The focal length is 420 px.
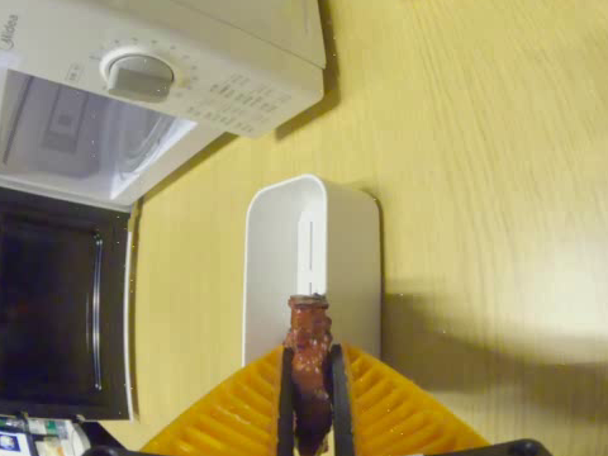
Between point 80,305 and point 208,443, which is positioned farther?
point 80,305

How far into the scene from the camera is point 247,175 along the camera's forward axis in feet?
1.180

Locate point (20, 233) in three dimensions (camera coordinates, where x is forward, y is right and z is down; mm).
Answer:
(437, -372, 18)

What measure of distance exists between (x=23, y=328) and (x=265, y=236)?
0.418 meters

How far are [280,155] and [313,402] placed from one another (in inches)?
9.82

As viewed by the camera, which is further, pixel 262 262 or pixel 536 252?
pixel 262 262

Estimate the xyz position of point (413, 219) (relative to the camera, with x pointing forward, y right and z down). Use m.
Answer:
(0.229, 0.064, -0.005)

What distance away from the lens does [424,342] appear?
0.676 feet

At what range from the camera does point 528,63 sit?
0.180 meters

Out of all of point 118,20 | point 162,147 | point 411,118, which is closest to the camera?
point 118,20

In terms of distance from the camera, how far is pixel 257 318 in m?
0.240

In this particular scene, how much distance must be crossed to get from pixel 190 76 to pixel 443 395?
254 mm

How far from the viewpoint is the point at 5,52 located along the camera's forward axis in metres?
0.163

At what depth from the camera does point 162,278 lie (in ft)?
1.538

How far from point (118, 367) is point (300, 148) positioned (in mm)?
442

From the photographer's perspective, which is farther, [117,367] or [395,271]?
[117,367]

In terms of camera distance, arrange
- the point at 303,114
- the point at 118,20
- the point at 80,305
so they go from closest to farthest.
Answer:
1. the point at 118,20
2. the point at 303,114
3. the point at 80,305

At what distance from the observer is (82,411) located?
1.485 feet

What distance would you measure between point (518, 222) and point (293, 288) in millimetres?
145

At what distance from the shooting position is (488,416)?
168mm

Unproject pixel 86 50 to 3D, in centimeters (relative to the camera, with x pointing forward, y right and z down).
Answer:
(18.4, -12.4, -11.2)

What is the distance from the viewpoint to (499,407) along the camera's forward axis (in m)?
0.165

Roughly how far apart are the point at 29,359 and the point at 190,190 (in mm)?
350
